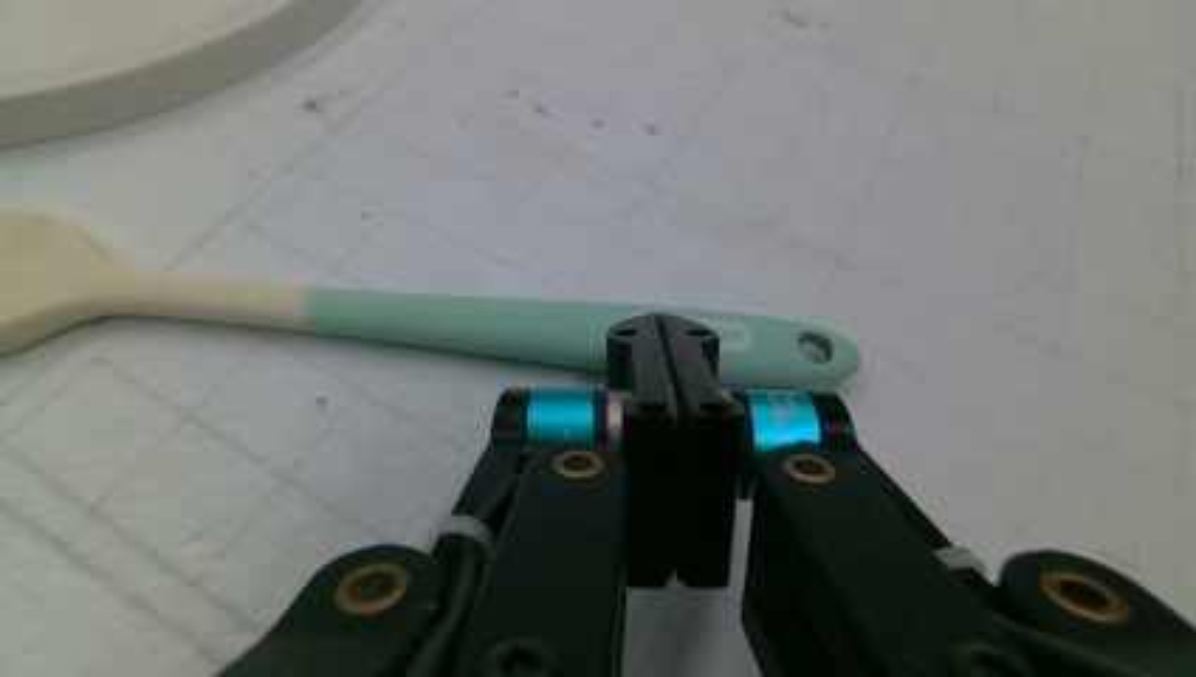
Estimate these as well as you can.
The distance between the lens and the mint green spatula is 12 centimeters.
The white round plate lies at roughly 15 centimeters from the camera.
